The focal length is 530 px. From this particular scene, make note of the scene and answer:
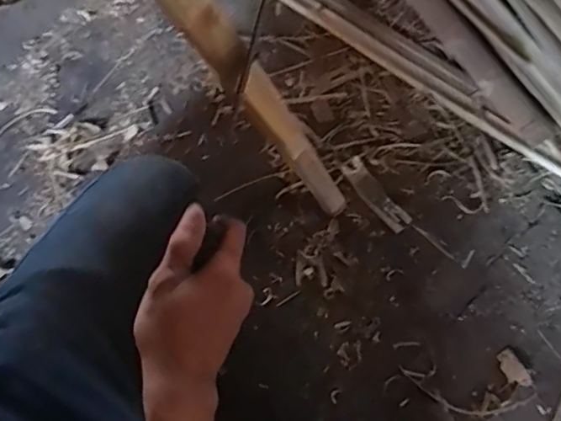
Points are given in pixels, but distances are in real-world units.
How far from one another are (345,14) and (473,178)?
1.199 feet

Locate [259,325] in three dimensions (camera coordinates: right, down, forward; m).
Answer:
(-0.031, 0.173, 0.803)

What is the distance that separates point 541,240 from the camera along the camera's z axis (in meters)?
0.86

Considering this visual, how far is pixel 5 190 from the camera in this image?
84.9cm

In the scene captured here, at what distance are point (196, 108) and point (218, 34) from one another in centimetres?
49.7

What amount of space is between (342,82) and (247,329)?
44.2 centimetres

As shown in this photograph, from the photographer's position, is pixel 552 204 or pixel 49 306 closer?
pixel 49 306

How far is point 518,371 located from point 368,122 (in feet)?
1.50

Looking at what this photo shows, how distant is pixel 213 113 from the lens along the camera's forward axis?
0.89 meters

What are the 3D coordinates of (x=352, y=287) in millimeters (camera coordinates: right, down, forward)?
(112, 119, 820)

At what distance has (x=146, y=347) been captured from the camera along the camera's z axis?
40.4 centimetres

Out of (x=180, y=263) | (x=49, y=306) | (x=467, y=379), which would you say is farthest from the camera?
(x=467, y=379)

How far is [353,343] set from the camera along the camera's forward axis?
800 millimetres

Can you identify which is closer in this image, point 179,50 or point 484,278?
point 484,278

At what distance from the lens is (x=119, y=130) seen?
0.88m

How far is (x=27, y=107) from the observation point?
889 mm

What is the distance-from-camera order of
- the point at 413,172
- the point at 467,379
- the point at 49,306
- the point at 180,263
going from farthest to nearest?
1. the point at 413,172
2. the point at 467,379
3. the point at 49,306
4. the point at 180,263

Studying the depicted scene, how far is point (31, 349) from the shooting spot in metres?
0.53

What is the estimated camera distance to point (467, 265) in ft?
2.73

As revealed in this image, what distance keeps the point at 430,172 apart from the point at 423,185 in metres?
0.03

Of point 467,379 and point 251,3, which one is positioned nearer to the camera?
point 467,379

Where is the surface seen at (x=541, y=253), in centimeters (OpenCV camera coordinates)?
(42.4, 6.9, 85.2)

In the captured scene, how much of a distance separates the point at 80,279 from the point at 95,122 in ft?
1.27
